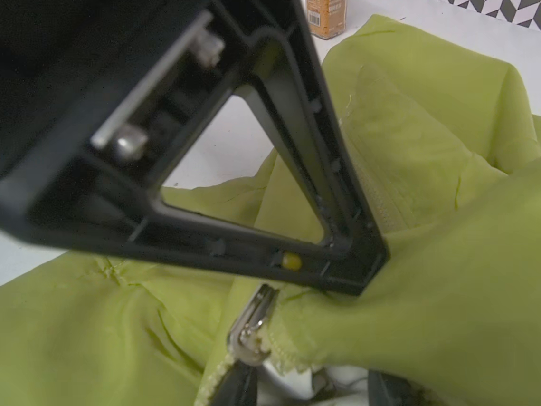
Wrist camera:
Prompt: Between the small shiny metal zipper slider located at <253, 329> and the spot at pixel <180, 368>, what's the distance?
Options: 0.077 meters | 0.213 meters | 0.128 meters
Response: 0.077 meters

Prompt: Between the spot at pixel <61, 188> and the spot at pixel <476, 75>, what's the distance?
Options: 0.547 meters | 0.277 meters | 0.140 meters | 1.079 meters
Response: 0.277 meters

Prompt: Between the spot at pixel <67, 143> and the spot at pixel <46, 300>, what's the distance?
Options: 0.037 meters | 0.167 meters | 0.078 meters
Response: 0.167 meters

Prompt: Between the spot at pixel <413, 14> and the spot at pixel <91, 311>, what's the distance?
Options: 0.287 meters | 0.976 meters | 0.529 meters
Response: 0.529 meters

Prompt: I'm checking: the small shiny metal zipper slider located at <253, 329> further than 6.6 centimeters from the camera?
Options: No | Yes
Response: Yes

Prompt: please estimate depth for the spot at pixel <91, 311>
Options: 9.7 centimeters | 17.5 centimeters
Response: 17.5 centimeters

